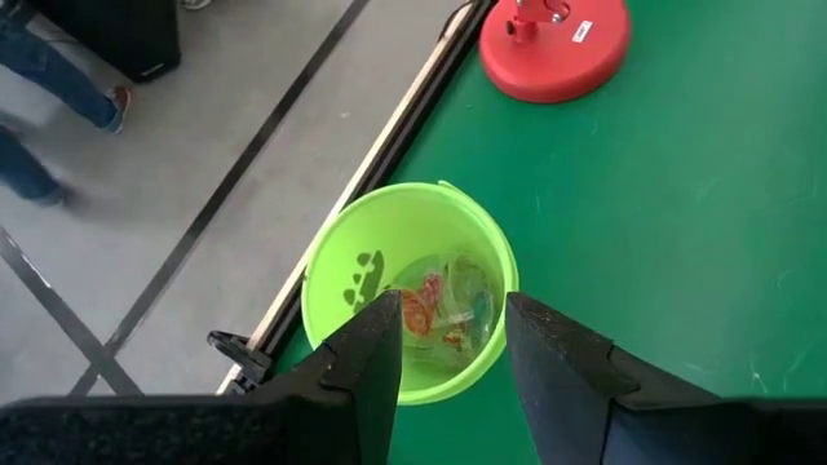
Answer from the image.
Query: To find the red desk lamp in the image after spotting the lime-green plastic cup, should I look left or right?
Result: right
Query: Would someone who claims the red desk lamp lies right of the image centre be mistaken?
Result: no
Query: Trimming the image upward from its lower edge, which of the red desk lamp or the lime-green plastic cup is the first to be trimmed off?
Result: the lime-green plastic cup
